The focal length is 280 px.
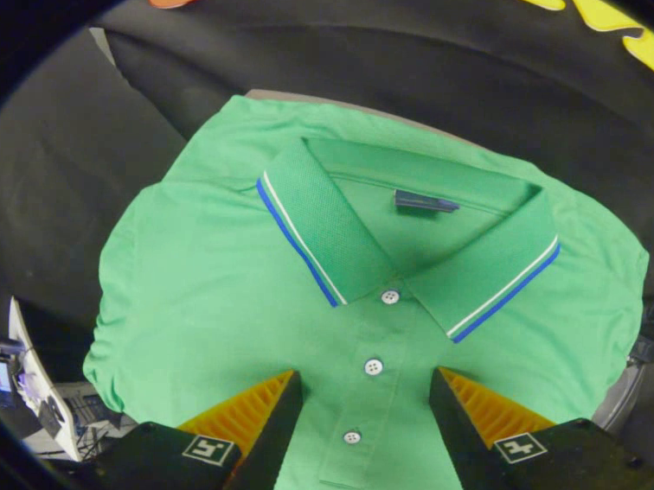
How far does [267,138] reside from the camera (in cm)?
17.5

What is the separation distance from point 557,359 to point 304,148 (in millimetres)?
208

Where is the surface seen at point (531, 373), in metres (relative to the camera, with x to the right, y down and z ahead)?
(0.108, 0.079, 0.104)

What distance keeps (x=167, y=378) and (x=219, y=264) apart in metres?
0.086

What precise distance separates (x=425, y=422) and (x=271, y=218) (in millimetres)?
147

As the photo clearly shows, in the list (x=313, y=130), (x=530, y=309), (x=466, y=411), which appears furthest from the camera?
(x=313, y=130)

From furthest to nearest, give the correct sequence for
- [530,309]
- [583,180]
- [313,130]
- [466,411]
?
[583,180] → [313,130] → [530,309] → [466,411]

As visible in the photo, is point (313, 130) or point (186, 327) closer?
point (186, 327)

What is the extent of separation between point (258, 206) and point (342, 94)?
568 millimetres

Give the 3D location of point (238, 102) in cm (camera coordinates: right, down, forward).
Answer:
(-8.0, -14.0, 19.8)

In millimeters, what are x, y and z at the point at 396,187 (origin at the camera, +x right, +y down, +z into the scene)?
(37, -37, 147)

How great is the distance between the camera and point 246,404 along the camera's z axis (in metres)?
0.094

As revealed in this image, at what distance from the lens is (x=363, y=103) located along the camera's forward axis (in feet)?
1.913

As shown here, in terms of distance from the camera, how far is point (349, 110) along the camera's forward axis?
180mm

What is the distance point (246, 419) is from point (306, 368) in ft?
0.148

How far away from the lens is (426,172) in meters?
0.150

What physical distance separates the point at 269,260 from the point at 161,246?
73 mm

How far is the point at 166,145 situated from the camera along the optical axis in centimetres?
74.6

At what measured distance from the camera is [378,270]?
133 mm

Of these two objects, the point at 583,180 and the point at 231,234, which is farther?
the point at 583,180

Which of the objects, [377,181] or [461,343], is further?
[377,181]

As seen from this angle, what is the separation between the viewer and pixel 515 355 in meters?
0.109

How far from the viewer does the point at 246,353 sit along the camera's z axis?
4.95 inches
